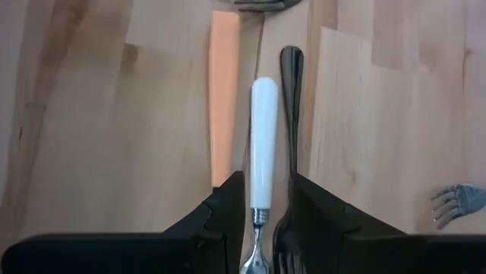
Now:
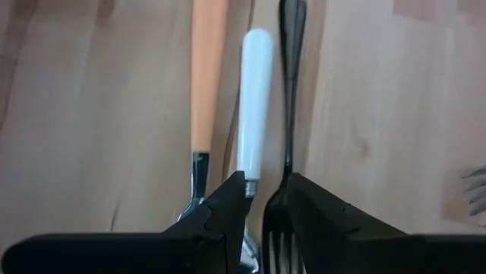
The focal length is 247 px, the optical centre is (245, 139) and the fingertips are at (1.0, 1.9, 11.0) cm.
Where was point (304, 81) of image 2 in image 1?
[303, 122]
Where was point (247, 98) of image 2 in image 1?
[257, 134]
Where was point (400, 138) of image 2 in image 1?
[382, 166]
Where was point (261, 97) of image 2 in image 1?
[270, 137]
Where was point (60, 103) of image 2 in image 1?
[88, 144]
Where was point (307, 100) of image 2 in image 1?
[306, 139]
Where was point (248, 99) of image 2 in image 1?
[257, 135]
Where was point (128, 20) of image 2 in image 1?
[150, 68]
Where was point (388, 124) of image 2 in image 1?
[372, 155]
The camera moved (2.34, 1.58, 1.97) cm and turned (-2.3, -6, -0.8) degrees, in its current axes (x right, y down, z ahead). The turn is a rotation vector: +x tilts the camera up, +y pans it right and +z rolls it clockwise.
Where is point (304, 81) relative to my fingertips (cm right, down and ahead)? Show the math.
Match in image 1: (303, 122)
Lens distortion: small
With the camera's turn undone = (303, 122) rotated by (2.3, 6, 0.8) degrees = (332, 112)
Shift in y = 112 - 81 = 31 px
Pixels from centre = 112 - 139 = -27 px
Depth = (focal length * move down - pixels from centre * move ahead) / shift = (247 * 1.58 - (-27) * 1.97) / 31 = (390.26 - (-53.19)) / 31 = 443.45 / 31 = 14.3 cm
Right of the camera = (x - centre x) * depth / focal length = (304 - 245) * 14.3 / 247 = 3.4 cm
Down from the camera = (y - centre y) * depth / focal length = (81 - 139) * 14.3 / 247 = -3.4 cm
Offset = (right, down, depth) - fingertips = (3.4, -3.4, 14.3) - (1.0, 1.9, 11.0) = (2.4, -5.3, 3.3) cm
Between the fingers? no
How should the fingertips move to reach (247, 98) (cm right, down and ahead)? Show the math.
Match in image 1: (257, 134)
Lens distortion: small
With the camera's turn undone = (257, 134) rotated by (2.3, 6, 0.8) degrees = (283, 124)
Shift in x = 283 - 247 = 36 px
Pixels from centre = 283 - 245 = 38 px
Depth = (focal length * move right - pixels from centre * move ahead) / shift = (247 * 2.34 - 38 * 1.97) / 36 = (577.98 - 74.86) / 36 = 503.12 / 36 = 14.0 cm
Right of the camera = (x - centre x) * depth / focal length = (247 - 245) * 14.0 / 247 = 0.1 cm
Down from the camera = (y - centre y) * depth / focal length = (98 - 139) * 14.0 / 247 = -2.3 cm
Offset = (right, down, depth) - fingertips = (0.1, -2.3, 14.0) - (1.0, 1.9, 11.0) = (-0.9, -4.2, 3.0) cm
Between the fingers? no
